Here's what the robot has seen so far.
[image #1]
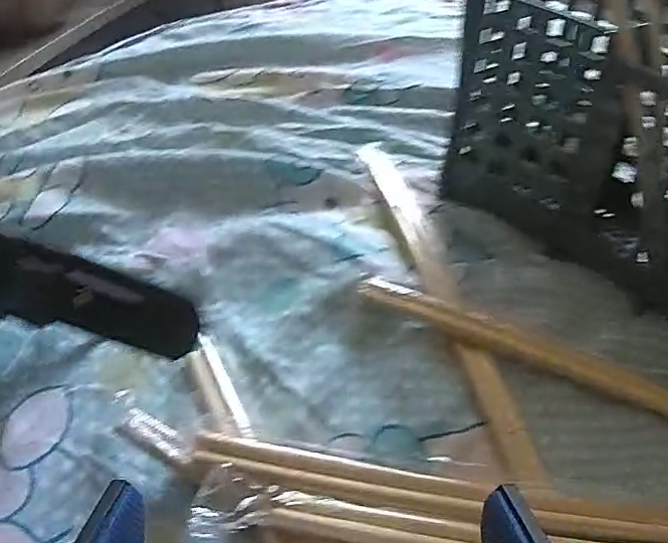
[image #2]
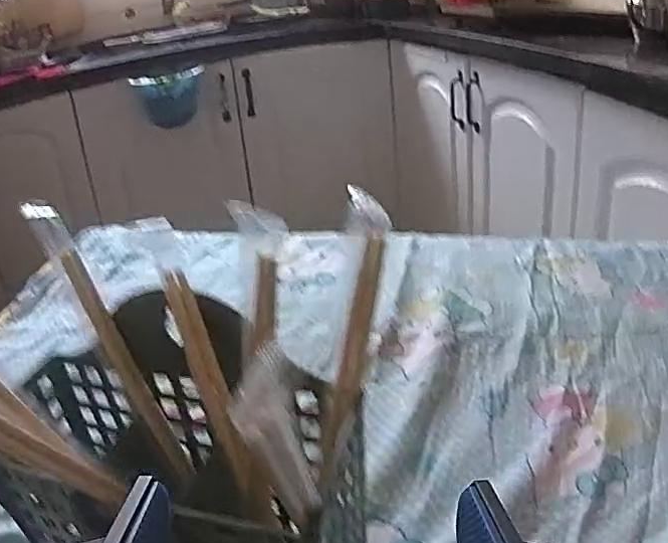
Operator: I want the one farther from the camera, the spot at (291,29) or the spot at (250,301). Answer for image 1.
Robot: The spot at (291,29) sits farther back.
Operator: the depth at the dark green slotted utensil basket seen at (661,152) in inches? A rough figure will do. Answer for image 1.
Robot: Somewhere near 8 inches.
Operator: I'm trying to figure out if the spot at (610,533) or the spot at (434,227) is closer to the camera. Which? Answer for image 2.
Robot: Should be the spot at (610,533).
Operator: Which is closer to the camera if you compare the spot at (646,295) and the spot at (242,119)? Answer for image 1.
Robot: The spot at (646,295), I think.
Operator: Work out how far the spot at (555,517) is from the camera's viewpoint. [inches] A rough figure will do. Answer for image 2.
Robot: Roughly 13 inches from the viewpoint.
